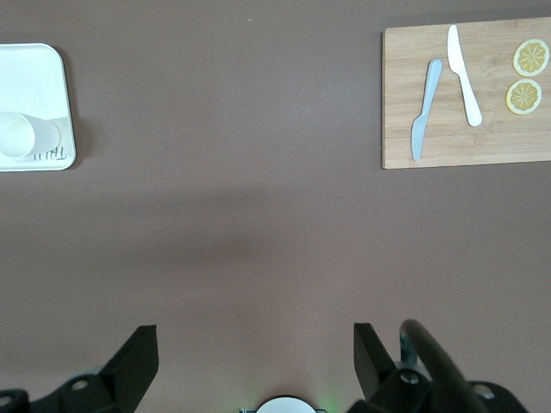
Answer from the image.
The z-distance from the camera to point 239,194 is 24.9 inches.
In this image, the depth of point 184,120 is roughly 23.9 inches.
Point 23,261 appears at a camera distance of 26.2 inches.
